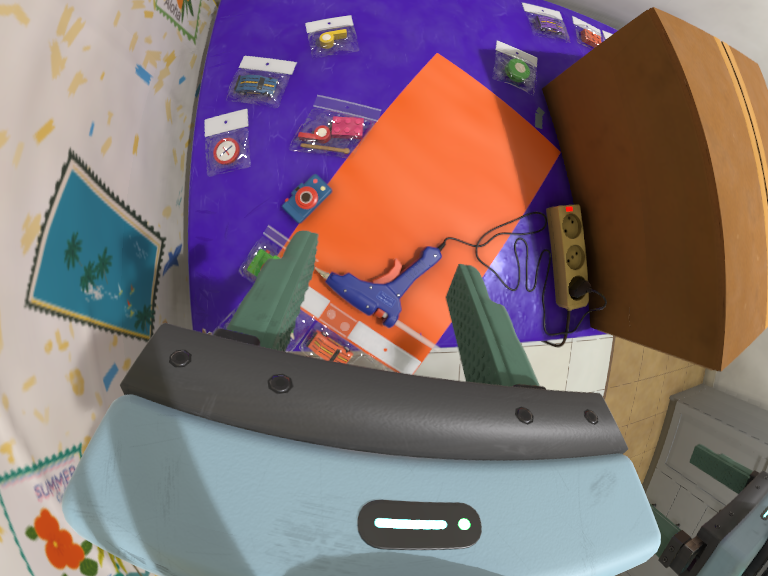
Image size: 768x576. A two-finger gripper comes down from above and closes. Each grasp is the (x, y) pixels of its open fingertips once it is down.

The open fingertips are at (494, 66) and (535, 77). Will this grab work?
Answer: No

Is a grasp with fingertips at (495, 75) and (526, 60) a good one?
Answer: Yes

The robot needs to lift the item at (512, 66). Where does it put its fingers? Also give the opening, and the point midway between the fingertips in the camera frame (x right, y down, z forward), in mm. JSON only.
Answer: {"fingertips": [[513, 54], [517, 92]], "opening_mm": 73, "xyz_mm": [204, -334, 418]}

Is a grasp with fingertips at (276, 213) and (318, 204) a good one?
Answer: No

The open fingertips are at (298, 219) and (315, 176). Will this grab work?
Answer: No

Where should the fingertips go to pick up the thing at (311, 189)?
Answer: [[291, 182], [322, 214]]

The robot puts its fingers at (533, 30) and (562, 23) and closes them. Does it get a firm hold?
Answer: Yes

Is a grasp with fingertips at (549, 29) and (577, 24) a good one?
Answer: No

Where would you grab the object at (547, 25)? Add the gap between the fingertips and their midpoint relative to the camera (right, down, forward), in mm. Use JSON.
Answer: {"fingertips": [[529, 13], [564, 42]], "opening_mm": 81, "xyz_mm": [288, -459, 414]}

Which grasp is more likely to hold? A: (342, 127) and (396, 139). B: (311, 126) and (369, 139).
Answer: B

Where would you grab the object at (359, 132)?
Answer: [[328, 159], [331, 112]]

